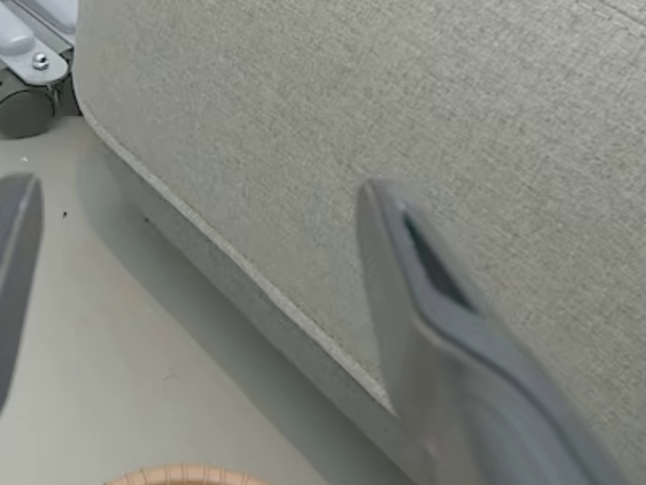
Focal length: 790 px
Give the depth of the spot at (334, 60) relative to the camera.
Close to 13.7 inches.

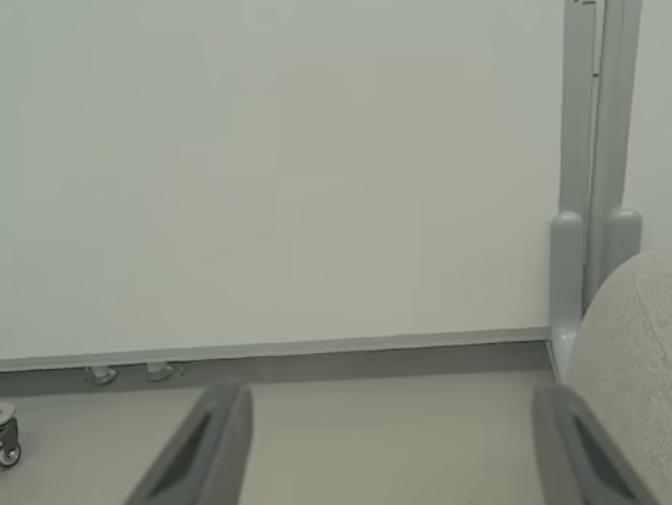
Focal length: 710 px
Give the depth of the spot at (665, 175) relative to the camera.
Close to 31.9 inches.

